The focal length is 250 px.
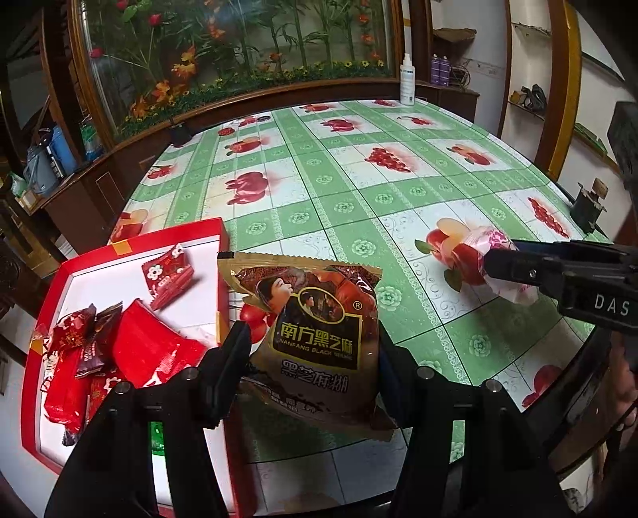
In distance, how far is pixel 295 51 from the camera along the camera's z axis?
1.002 metres

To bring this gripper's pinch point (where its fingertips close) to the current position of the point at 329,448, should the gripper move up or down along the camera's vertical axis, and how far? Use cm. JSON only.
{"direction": "down", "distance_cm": 8.2}

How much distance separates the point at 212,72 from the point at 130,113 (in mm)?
530

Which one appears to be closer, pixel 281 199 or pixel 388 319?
pixel 388 319

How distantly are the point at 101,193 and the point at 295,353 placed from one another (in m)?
1.579

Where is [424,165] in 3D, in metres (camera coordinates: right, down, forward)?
(0.181, -0.150, 0.330)

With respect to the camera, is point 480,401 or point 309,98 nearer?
point 480,401

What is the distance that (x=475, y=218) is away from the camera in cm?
24.2

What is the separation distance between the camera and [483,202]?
0.261m

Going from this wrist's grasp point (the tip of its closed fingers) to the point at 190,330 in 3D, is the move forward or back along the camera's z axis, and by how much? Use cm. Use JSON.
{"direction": "forward", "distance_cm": 4.2}

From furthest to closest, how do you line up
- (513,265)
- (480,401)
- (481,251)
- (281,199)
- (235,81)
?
(235,81) → (281,199) → (481,251) → (513,265) → (480,401)

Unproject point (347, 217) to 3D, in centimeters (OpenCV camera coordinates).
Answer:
(4.4, -4.7, 26.1)

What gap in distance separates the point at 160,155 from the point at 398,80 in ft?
4.676

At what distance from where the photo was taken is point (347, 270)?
0.381 ft

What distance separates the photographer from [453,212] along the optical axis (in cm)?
25.1

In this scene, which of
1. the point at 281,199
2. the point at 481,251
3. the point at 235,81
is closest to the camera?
the point at 481,251

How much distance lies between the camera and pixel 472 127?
443 millimetres

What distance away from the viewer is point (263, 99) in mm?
1093

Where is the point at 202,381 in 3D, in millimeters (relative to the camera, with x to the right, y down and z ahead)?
(-36, 41, 71)

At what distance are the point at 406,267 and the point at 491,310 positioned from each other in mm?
89

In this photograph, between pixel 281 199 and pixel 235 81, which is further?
pixel 235 81

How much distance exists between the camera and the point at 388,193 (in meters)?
0.285

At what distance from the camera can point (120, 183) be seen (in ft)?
3.638

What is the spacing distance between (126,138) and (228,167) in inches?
48.19

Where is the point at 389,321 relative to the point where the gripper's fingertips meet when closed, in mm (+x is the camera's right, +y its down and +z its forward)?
(63, 11, 46)

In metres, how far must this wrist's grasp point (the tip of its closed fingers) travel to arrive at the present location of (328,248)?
0.116

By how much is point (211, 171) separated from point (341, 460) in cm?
43.7
